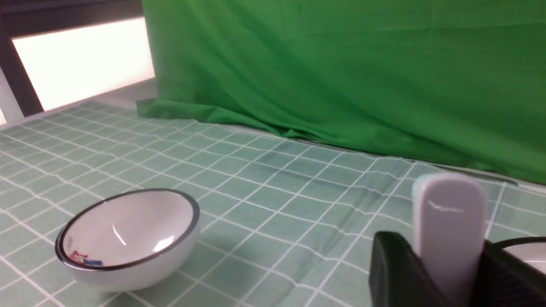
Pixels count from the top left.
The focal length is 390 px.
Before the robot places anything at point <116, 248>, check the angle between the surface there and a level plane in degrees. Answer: 40
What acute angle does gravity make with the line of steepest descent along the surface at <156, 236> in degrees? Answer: 60
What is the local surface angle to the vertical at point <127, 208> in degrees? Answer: 39
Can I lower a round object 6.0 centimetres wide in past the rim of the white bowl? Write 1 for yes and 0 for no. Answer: 1
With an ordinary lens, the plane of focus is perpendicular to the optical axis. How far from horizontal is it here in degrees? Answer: 65
